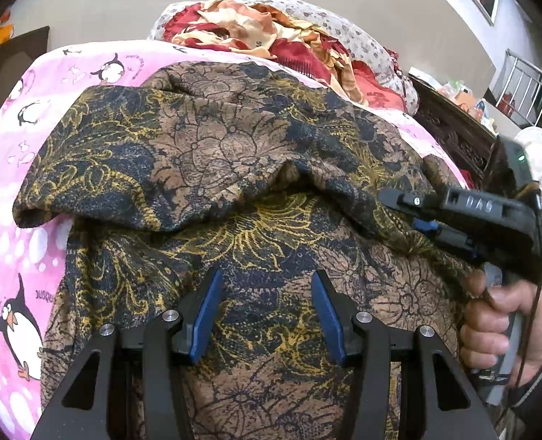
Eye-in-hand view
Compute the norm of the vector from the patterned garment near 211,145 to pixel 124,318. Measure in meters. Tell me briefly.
roughly 0.126 m

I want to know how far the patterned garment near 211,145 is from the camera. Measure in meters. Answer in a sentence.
I'd estimate 0.153 m.

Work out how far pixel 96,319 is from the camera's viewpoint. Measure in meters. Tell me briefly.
Around 0.072 m.

